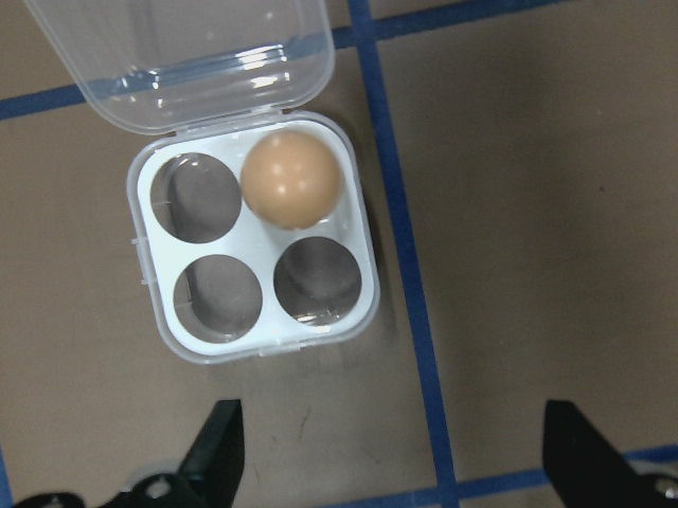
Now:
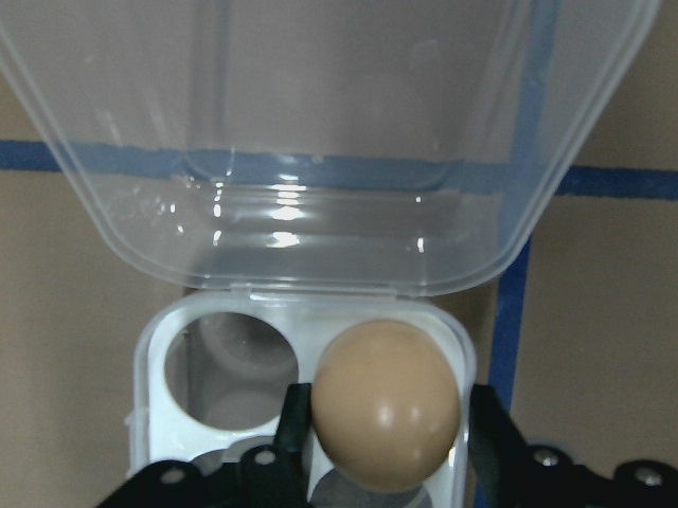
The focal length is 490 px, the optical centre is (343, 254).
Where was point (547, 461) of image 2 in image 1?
on the gripper
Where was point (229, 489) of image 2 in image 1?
on the gripper
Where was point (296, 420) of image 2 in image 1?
on the gripper
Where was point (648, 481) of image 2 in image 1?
on the gripper
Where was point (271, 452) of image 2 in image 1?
on the gripper
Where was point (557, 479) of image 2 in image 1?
on the gripper
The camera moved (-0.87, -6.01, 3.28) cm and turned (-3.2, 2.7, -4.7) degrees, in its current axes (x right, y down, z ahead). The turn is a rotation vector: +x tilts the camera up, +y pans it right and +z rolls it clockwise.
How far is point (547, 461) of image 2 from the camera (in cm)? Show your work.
Same point in image 1: it moves with the camera, so can't triangulate
Depth ≈ 10.5 cm
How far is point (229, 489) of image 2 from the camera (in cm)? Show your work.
Same point in image 1: it moves with the camera, so can't triangulate
Depth ≈ 10.0 cm
